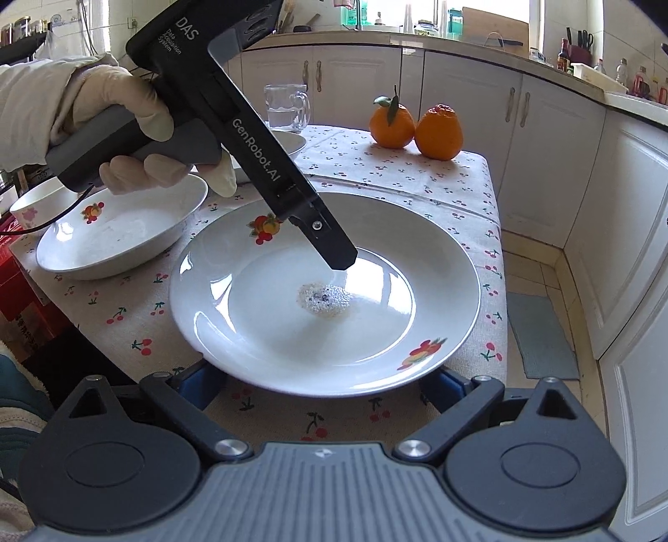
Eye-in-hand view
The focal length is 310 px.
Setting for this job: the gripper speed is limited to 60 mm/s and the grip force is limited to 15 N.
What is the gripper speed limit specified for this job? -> The gripper speed limit is 60 mm/s.
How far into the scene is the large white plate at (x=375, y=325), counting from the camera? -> That's 17.1cm.
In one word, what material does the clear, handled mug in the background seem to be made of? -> Glass
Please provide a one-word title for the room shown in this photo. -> Kitchen
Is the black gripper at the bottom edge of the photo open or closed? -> It appears open.
